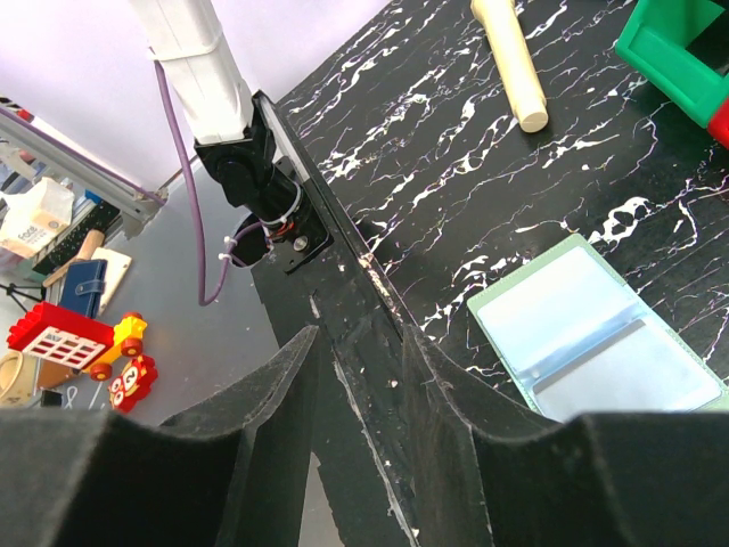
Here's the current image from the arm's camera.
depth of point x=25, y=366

73.3 cm

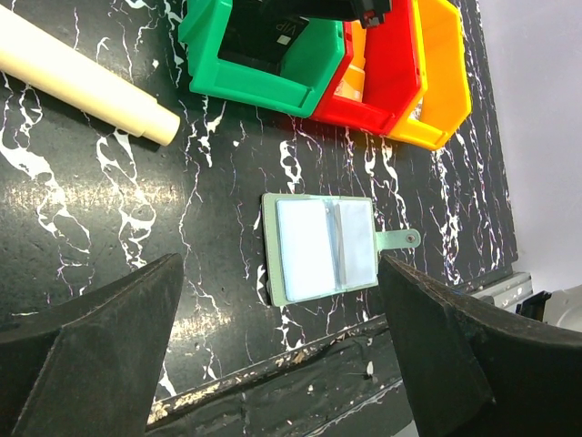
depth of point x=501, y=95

72.4 cm

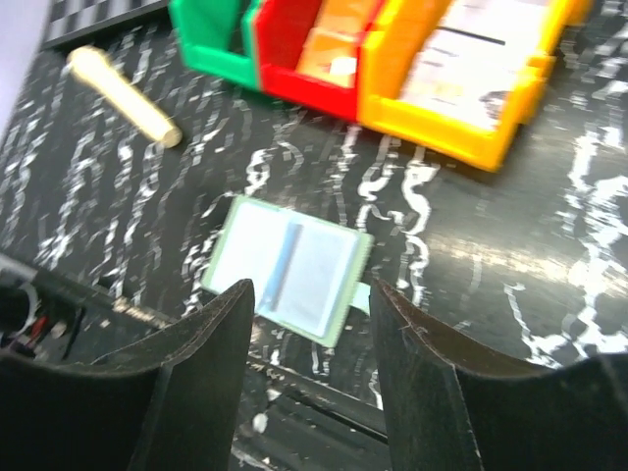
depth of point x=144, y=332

43.1 cm

